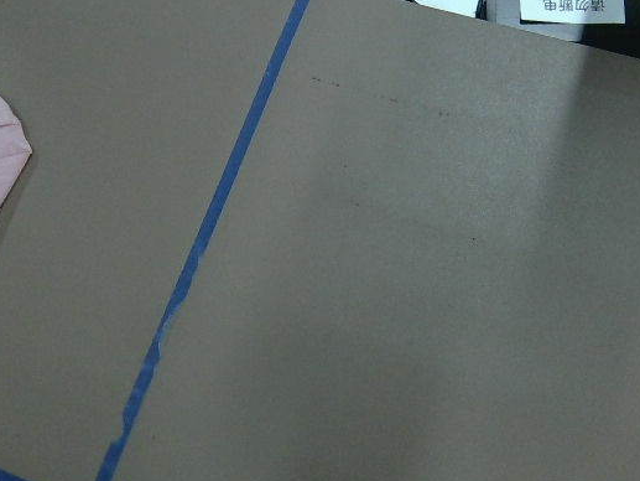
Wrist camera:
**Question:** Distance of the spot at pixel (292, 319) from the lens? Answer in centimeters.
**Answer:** 37.8 cm

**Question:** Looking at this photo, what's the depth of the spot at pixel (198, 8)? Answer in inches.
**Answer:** 17.4 in

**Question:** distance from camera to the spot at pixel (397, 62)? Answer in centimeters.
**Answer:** 41.1 cm

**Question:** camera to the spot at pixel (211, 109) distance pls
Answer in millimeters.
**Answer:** 420 mm

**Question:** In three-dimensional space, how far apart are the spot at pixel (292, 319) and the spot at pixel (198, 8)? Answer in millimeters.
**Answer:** 249 mm

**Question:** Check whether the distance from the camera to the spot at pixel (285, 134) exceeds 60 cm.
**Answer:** No

